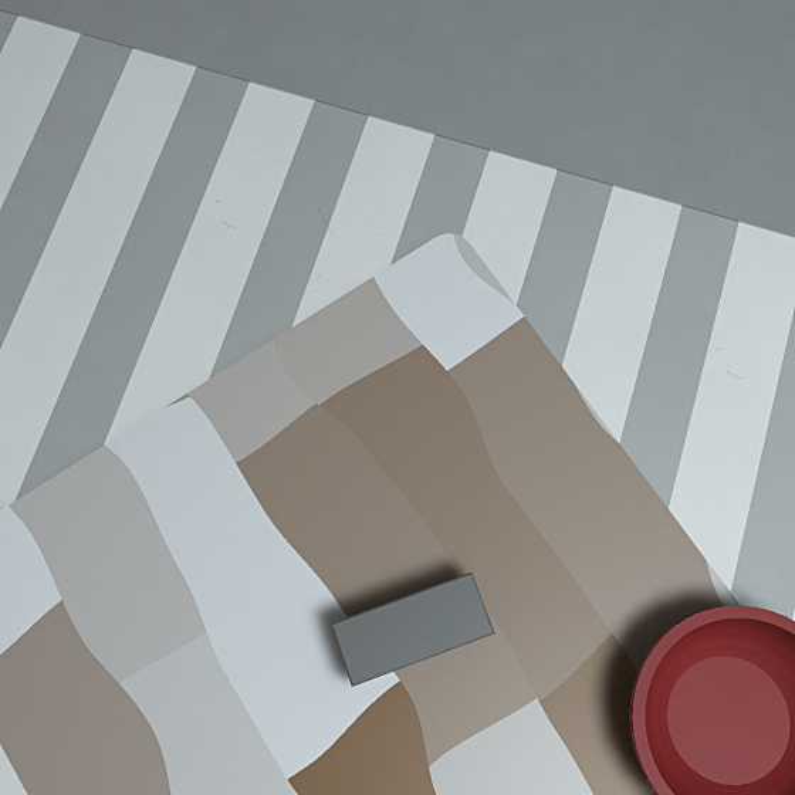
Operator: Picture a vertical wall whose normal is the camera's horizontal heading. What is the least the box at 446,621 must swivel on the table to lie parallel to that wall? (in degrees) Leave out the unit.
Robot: 20
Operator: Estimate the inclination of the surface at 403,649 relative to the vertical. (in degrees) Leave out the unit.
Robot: 90
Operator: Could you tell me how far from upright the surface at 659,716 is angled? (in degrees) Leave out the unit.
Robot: 56
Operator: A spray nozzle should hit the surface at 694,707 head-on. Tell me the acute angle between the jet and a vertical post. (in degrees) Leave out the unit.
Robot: 0
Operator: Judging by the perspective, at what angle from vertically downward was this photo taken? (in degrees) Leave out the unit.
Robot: 15
